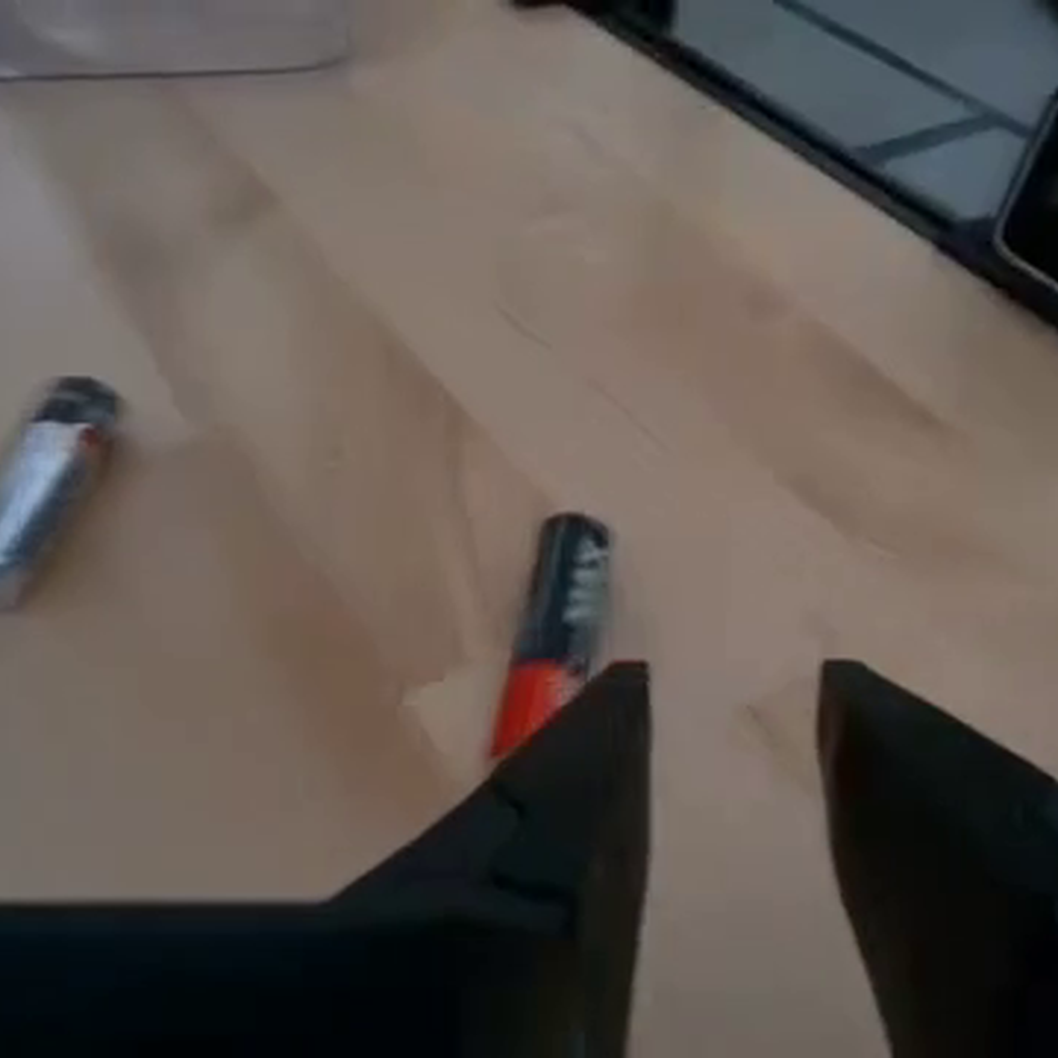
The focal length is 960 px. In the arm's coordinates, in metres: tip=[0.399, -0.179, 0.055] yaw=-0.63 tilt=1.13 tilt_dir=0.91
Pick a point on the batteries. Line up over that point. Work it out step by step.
Batteries: at (553, 624)
Going straight down, the gripper lands at: (682, 891)
Gap right in the picture: about -0.022 m
Gap up in the picture: about 0.040 m
Picture right, in the arm's axes = (cos(yaw), sin(yaw)) = (cos(-0.63), sin(-0.63)) = (0.808, -0.589)
Picture up, in the arm's axes = (-sin(yaw), cos(yaw)) = (0.589, 0.808)
Move = gap right * picture right + gap up * picture up = -0.022 * (0.808, -0.589) + 0.040 * (0.589, 0.808) = (0.006, 0.045) m
New position = tip + move = (0.399, -0.179) + (0.006, 0.045) = (0.405, -0.134) m
Length of the move = sqrt(0.006^2 + 0.045^2) = 0.045 m
Lined up already (within 0.02 m)? 0.045 >= 0.02, so no
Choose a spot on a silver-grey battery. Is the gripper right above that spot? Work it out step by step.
Silver-grey battery: at (24, 492)
Going straight down, the gripper lands at: (682, 891)
Gap right in the picture: about -0.119 m
Gap up in the picture: about 0.063 m
Picture right, in the arm's axes = (cos(yaw), sin(yaw)) = (cos(-0.63), sin(-0.63)) = (0.808, -0.589)
Picture up, in the arm's axes = (-sin(yaw), cos(yaw)) = (0.589, 0.808)
Move = gap right * picture right + gap up * picture up = -0.119 * (0.808, -0.589) + 0.063 * (0.589, 0.808) = (-0.059, 0.121) m
New position = tip + move = (0.399, -0.179) + (-0.059, 0.121) = (0.340, -0.058) m
Length of the move = sqrt((-0.059)^2 + 0.121^2) = 0.135 m
Lined up (within 0.02 m)? 0.135 >= 0.02, so no
